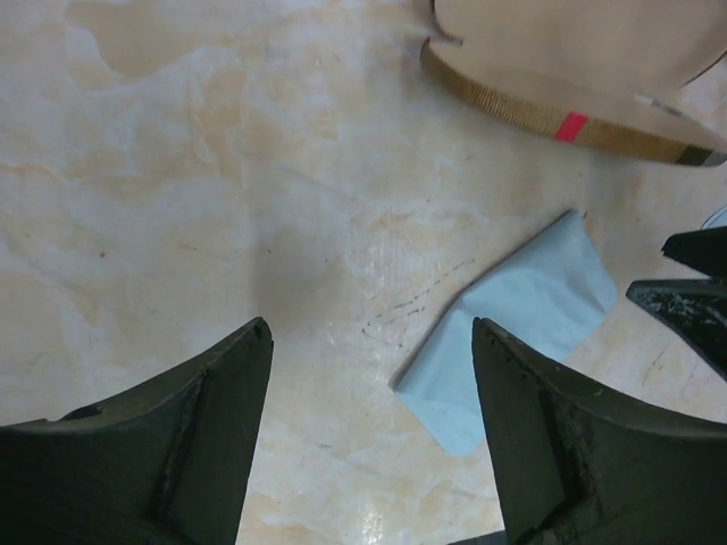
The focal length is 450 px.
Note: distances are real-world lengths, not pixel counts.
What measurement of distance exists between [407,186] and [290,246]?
6.1 centimetres

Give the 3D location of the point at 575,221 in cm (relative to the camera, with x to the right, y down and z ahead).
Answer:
(11.4, -2.8, 24.4)

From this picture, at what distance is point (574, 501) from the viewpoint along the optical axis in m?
0.073

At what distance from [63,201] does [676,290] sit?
254mm

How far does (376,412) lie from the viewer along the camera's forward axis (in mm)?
220

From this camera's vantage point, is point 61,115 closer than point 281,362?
Yes

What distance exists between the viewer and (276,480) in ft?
0.679

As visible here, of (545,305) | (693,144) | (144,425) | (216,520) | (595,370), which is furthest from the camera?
(595,370)

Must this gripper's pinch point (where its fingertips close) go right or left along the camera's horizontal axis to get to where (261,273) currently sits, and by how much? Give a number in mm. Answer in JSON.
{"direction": "left", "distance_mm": 47}

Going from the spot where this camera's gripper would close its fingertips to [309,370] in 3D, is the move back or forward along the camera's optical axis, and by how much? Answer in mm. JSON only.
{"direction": "forward", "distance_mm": 55}

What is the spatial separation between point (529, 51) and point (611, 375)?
19.5 cm

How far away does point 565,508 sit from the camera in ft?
0.251

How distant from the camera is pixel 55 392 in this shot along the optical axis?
17.0 centimetres

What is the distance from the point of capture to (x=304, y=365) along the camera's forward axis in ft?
0.666

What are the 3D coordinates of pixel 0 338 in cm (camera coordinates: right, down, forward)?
(-13.5, 2.4, 16.1)

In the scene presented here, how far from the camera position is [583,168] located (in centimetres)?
24.1

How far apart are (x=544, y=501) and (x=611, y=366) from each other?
219mm

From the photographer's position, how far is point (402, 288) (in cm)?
21.4

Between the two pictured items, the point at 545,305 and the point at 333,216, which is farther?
the point at 545,305

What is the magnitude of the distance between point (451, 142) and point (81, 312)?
6.85 inches

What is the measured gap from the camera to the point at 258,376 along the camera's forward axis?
13.1 centimetres

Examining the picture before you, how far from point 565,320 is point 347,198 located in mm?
147

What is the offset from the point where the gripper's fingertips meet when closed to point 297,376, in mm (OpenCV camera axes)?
(-34, 28, 53)

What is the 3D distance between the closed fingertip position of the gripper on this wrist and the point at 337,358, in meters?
0.064

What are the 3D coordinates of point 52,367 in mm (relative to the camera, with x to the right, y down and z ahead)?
(-121, 36, 168)

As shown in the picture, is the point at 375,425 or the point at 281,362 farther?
the point at 375,425

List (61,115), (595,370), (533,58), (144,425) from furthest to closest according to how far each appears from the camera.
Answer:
(595,370) → (533,58) → (61,115) → (144,425)
